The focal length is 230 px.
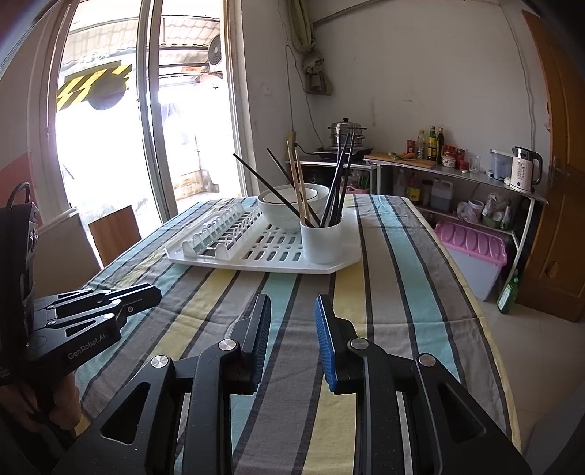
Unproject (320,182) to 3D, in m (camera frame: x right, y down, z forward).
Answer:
(0.233, -0.487, 1.694)

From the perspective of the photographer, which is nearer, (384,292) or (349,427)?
(349,427)

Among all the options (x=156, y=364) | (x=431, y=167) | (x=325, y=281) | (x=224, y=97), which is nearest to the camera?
(x=156, y=364)

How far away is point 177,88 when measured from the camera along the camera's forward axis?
2331mm

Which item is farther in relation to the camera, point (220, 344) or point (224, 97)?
point (224, 97)

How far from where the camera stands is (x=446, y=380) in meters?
0.052

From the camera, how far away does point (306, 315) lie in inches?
10.77

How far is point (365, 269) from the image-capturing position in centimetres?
34.9

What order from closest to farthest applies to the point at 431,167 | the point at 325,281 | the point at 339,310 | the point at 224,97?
the point at 339,310 → the point at 325,281 → the point at 431,167 → the point at 224,97

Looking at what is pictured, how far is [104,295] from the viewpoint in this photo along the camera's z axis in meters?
0.142

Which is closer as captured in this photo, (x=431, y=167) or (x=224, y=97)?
(x=431, y=167)

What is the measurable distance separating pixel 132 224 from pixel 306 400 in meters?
1.259

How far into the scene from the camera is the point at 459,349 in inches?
7.24

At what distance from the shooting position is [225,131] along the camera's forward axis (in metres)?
1.519

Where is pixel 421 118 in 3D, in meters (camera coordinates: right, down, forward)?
(0.960, -0.934, 1.256)

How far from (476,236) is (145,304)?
64.42 inches

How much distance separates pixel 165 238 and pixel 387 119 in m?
1.705

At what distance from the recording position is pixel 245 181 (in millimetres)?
1601

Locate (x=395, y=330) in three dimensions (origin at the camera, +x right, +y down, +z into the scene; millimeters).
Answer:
(124, 101, 233)

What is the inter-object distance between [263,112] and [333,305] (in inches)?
60.62

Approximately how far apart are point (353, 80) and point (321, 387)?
2024 mm

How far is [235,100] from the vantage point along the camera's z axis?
1.311 meters

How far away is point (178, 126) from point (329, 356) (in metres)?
3.306
